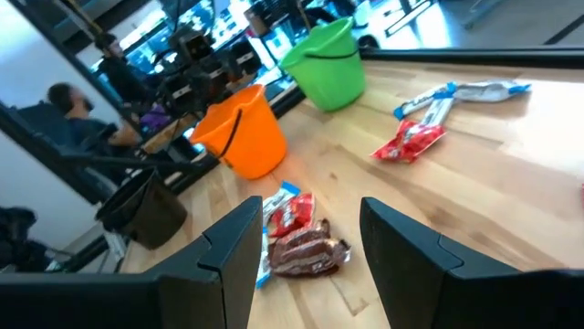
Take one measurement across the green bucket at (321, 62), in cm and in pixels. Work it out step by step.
Actual size ≈ 12.8 cm
Edge pixels: (302, 90), (356, 45)
Apparent size = √((356 − 302)² + (90 − 45)²) = 70 px
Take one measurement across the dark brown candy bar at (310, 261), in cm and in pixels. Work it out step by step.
Actual size ≈ 3.5 cm
Edge pixels: (308, 242), (312, 275)
Apparent size = √((312 − 308)² + (275 − 242)²) = 33 px
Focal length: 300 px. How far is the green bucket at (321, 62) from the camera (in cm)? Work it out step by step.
Depth = focal length × actual size / apparent size = 300 × 12.8 / 70 = 54.9 cm
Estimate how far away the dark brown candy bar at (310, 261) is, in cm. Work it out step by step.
Depth = focal length × actual size / apparent size = 300 × 3.5 / 33 = 31.8 cm
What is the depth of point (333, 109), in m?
0.601
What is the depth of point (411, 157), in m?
0.362
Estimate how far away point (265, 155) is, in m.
0.538
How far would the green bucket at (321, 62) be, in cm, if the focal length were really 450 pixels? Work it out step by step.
Depth = focal length × actual size / apparent size = 450 × 12.8 / 70 = 82.3 cm
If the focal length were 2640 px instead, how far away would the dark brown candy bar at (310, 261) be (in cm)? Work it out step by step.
Depth = focal length × actual size / apparent size = 2640 × 3.5 / 33 = 280.0 cm
